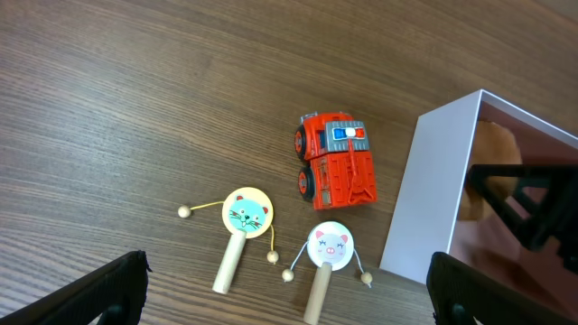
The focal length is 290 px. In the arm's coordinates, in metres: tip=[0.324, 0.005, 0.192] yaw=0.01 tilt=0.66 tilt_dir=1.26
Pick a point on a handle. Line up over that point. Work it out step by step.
Handle: at (228, 267)
Going straight down, the gripper lands at: (240, 231)
Error right in the image: about -0.010 m
Error up in the image: about -0.033 m
Image right, in the arm's axes = (cos(yaw), sin(yaw)) = (cos(0.01), sin(0.01)) = (1.000, 0.010)
Image up, in the arm's axes = (-sin(yaw), cos(yaw)) = (-0.010, 1.000)
Move = error right * image right + error up * image up = -0.010 * (1.000, 0.010) + (-0.033) * (-0.010, 1.000) = (-0.010, -0.033) m
Target = tip + move = (0.324, 0.005) + (-0.010, -0.033) = (0.314, -0.028) m
Length of the move = sqrt((-0.010)^2 + (-0.033)^2) = 0.034 m
Already lined up (within 0.02 m)? 0.034 >= 0.02, so no
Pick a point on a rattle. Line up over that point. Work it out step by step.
Rattle: at (247, 207)
Going straight down, the gripper lands at: (240, 231)
Error right in the image: about 0.007 m
Error up in the image: about 0.023 m
Image right, in the arm's axes = (cos(yaw), sin(yaw)) = (cos(0.01), sin(0.01)) = (1.000, 0.010)
Image up, in the arm's axes = (-sin(yaw), cos(yaw)) = (-0.010, 1.000)
Move = error right * image right + error up * image up = 0.007 * (1.000, 0.010) + 0.023 * (-0.010, 1.000) = (0.007, 0.023) m
Target = tip + move = (0.324, 0.005) + (0.007, 0.023) = (0.331, 0.028) m
Length of the move = sqrt(0.007^2 + 0.023^2) = 0.024 m
Already lined up (within 0.02 m)? 0.024 >= 0.02, so no
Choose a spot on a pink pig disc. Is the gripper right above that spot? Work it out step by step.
Pink pig disc: at (330, 246)
Going straight down, the gripper lands at: (240, 231)
Error right in the image: about 0.093 m
Error up in the image: about -0.017 m
Image right, in the arm's axes = (cos(yaw), sin(yaw)) = (cos(0.01), sin(0.01)) = (1.000, 0.010)
Image up, in the arm's axes = (-sin(yaw), cos(yaw)) = (-0.010, 1.000)
Move = error right * image right + error up * image up = 0.093 * (1.000, 0.010) + (-0.017) * (-0.010, 1.000) = (0.093, -0.016) m
Target = tip + move = (0.324, 0.005) + (0.093, -0.016) = (0.417, -0.011) m
Length of the move = sqrt(0.093^2 + (-0.016)^2) = 0.094 m
Lined up (within 0.02 m)? 0.094 >= 0.02, so no
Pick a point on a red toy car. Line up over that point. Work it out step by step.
Red toy car: at (336, 181)
Going straight down, the gripper lands at: (240, 231)
Error right in the image: about 0.076 m
Error up in the image: about 0.044 m
Image right, in the arm's axes = (cos(yaw), sin(yaw)) = (cos(0.01), sin(0.01)) = (1.000, 0.010)
Image up, in the arm's axes = (-sin(yaw), cos(yaw)) = (-0.010, 1.000)
Move = error right * image right + error up * image up = 0.076 * (1.000, 0.010) + 0.044 * (-0.010, 1.000) = (0.076, 0.045) m
Target = tip + move = (0.324, 0.005) + (0.076, 0.045) = (0.400, 0.050) m
Length of the move = sqrt(0.076^2 + 0.045^2) = 0.088 m
Already lined up (within 0.02 m)? 0.088 >= 0.02, so no
